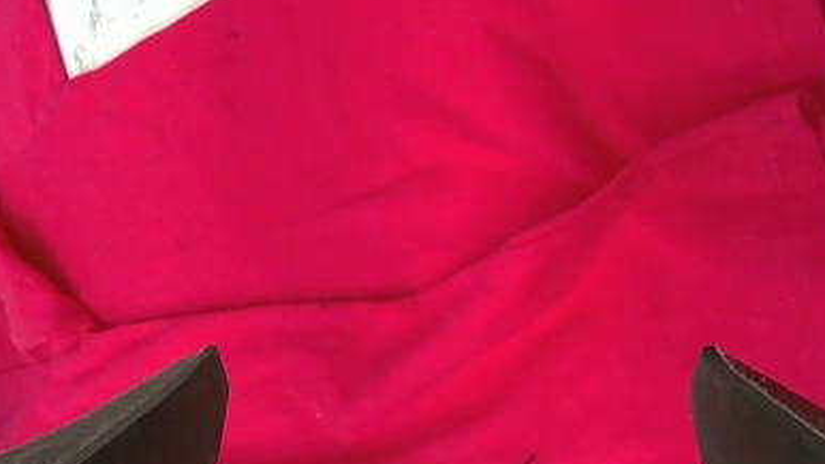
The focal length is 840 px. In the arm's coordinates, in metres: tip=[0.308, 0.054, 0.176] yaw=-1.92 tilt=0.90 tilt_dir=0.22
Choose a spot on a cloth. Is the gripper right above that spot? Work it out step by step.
Cloth: pixel (539, 137)
Spot straight below the gripper: (722, 263)
Error right in the image: about -0.069 m
Error up in the image: about 0.042 m
Image right, in the arm's axes = (cos(yaw), sin(yaw)) = (cos(-1.92), sin(-1.92)) = (-0.342, -0.940)
Image up, in the arm's axes = (-sin(yaw), cos(yaw)) = (0.940, -0.342)
Move = error right * image right + error up * image up = -0.069 * (-0.342, -0.940) + 0.042 * (0.940, -0.342) = (0.063, 0.050) m
Goal = tip + move = (0.308, 0.054) + (0.063, 0.050) = (0.371, 0.104) m
Length of the move = sqrt(0.063^2 + 0.050^2) = 0.080 m
Lined up (within 0.02 m)? 0.080 >= 0.02, so no
